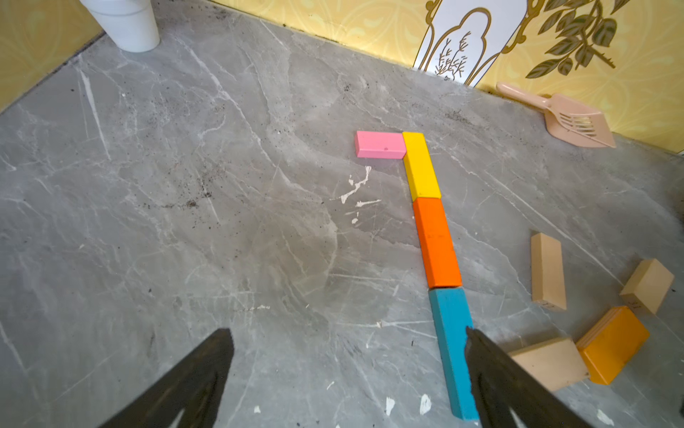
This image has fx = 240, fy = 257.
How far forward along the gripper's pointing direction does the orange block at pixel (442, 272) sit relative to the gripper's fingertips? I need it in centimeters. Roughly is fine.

I'd say 12 centimeters.

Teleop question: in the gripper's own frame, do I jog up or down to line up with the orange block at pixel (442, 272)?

Go down.

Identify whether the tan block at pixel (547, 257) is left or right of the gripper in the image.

My answer: right.

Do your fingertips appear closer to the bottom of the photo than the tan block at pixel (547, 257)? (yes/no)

Yes.

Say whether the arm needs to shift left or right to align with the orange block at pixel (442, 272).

Right, as far as I can tell.

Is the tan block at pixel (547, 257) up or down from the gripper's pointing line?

It's down.

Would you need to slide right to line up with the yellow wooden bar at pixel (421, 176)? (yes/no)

yes

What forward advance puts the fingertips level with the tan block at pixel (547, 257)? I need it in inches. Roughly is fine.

6 inches forward.

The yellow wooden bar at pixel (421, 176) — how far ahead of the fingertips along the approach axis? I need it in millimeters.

Still 204 millimeters.

